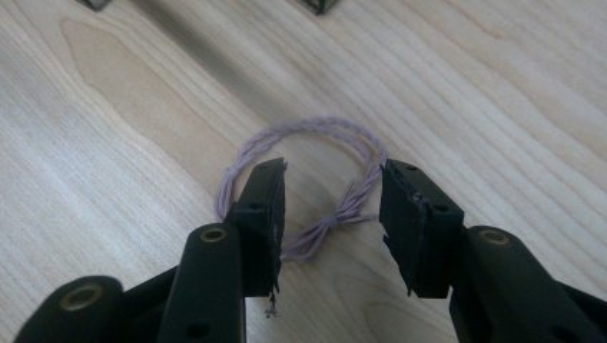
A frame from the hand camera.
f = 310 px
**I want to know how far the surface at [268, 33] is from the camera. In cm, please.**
13.8 centimetres

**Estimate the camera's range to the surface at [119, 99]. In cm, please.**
12.9 centimetres

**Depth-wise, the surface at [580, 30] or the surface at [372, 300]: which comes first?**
the surface at [372, 300]

